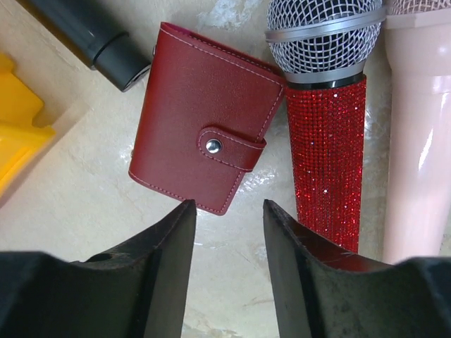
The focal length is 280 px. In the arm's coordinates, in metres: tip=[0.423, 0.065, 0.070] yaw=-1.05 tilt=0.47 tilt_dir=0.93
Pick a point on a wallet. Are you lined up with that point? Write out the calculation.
Wallet: at (213, 98)
Going straight down, the gripper lands at: (240, 176)
Gap right in the picture ≈ -0.016 m
Gap up in the picture ≈ 0.051 m
Picture right, in the arm's axes = (cos(yaw), sin(yaw)) = (cos(-1.05), sin(-1.05)) = (0.498, -0.867)
Picture up, in the arm's axes = (-sin(yaw), cos(yaw)) = (0.867, 0.498)
Move = gap right * picture right + gap up * picture up = -0.016 * (0.498, -0.867) + 0.051 * (0.867, 0.498) = (0.036, 0.039) m
Target = tip + move = (0.423, 0.065) + (0.036, 0.039) = (0.459, 0.104) m
Distance to move = sqrt(0.036^2 + 0.039^2) = 0.053 m
Lined up (within 0.02 m)? 0.053 >= 0.02, so no
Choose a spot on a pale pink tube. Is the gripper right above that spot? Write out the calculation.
Pale pink tube: at (417, 42)
Going straight down, the gripper lands at: (240, 176)
Gap right in the picture ≈ 0.076 m
Gap up in the picture ≈ 0.081 m
Picture right, in the arm's axes = (cos(yaw), sin(yaw)) = (cos(-1.05), sin(-1.05)) = (0.498, -0.867)
Picture up, in the arm's axes = (-sin(yaw), cos(yaw)) = (0.867, 0.498)
Move = gap right * picture right + gap up * picture up = 0.076 * (0.498, -0.867) + 0.081 * (0.867, 0.498) = (0.108, -0.026) m
Target = tip + move = (0.423, 0.065) + (0.108, -0.026) = (0.531, 0.039) m
Distance to move = sqrt(0.108^2 + (-0.026)^2) = 0.111 m
Lined up (within 0.02 m)? 0.111 >= 0.02, so no
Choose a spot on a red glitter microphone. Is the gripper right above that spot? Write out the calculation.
Red glitter microphone: at (321, 40)
Going straight down, the gripper lands at: (240, 176)
Gap right in the picture ≈ 0.037 m
Gap up in the picture ≈ 0.081 m
Picture right, in the arm's axes = (cos(yaw), sin(yaw)) = (cos(-1.05), sin(-1.05)) = (0.498, -0.867)
Picture up, in the arm's axes = (-sin(yaw), cos(yaw)) = (0.867, 0.498)
Move = gap right * picture right + gap up * picture up = 0.037 * (0.498, -0.867) + 0.081 * (0.867, 0.498) = (0.089, 0.008) m
Target = tip + move = (0.423, 0.065) + (0.089, 0.008) = (0.512, 0.073) m
Distance to move = sqrt(0.089^2 + 0.008^2) = 0.089 m
Lined up (within 0.02 m)? 0.089 >= 0.02, so no
